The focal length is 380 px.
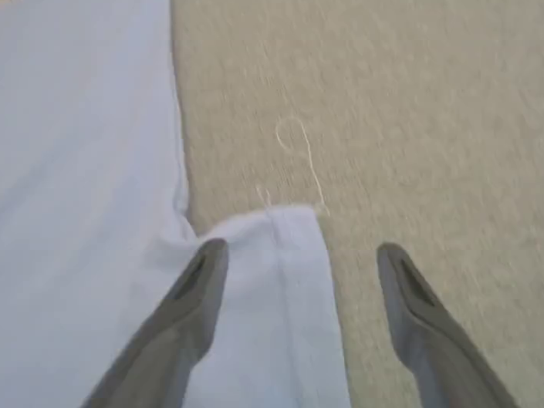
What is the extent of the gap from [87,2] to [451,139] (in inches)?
12.30

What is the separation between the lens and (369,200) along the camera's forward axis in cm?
17.0

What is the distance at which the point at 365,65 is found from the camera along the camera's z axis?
20.8 centimetres

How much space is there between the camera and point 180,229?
184 mm

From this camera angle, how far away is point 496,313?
0.139 metres

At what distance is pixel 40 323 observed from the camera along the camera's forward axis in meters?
0.186

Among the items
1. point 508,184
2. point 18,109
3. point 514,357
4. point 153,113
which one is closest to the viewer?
point 514,357

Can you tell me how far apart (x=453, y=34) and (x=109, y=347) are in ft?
0.772

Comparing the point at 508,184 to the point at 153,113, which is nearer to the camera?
the point at 508,184

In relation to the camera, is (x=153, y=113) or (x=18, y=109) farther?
(x=18, y=109)

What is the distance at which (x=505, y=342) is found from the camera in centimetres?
13.4

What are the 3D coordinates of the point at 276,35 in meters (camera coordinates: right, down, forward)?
(0.003, -0.103, 0.236)

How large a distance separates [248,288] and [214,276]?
71mm

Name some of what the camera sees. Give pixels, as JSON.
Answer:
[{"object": "loose white thread", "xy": [318, 182]}]

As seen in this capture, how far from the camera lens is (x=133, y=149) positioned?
0.218m

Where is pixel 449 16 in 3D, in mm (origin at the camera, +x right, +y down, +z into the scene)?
(100, -106, 212)

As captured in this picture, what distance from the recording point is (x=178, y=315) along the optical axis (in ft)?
0.270

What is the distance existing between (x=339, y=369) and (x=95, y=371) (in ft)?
0.352
